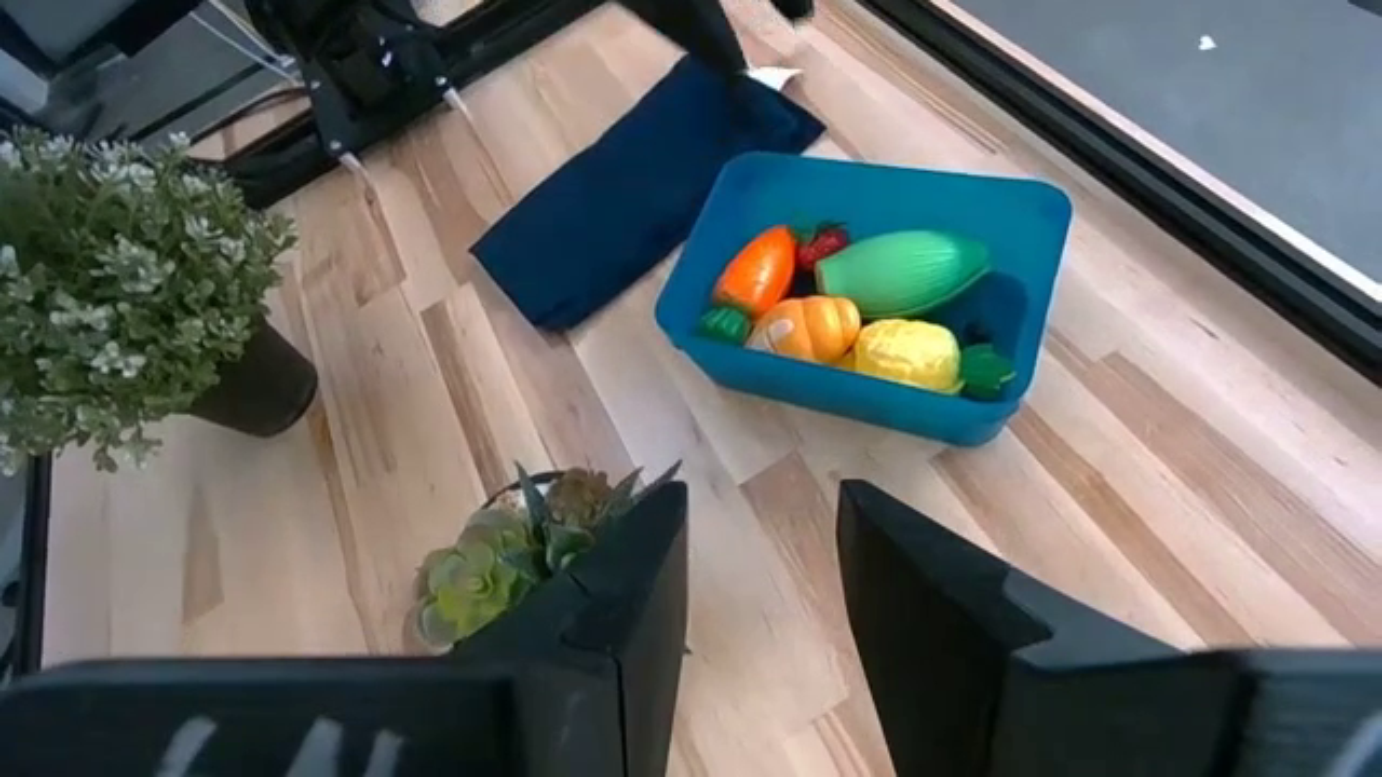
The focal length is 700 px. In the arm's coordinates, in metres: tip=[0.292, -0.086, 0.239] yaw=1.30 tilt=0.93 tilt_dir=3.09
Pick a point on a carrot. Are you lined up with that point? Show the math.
Carrot: pixel (756, 279)
Spot straight below the gripper: (885, 706)
Gap right in the picture: about -0.041 m
Gap up in the picture: about 0.221 m
Picture right, in the arm's axes = (cos(yaw), sin(yaw)) = (cos(1.30), sin(1.30)) = (0.267, 0.964)
Picture up, in the arm's axes = (-sin(yaw), cos(yaw)) = (-0.964, 0.267)
Move = gap right * picture right + gap up * picture up = -0.041 * (0.267, 0.964) + 0.221 * (-0.964, 0.267) = (-0.224, 0.019) m
Target = tip + move = (0.292, -0.086) + (-0.224, 0.019) = (0.068, -0.067) m
Distance to move = sqrt((-0.224)^2 + 0.019^2) = 0.225 m
Lined up (within 0.02 m)? 0.225 >= 0.02, so no
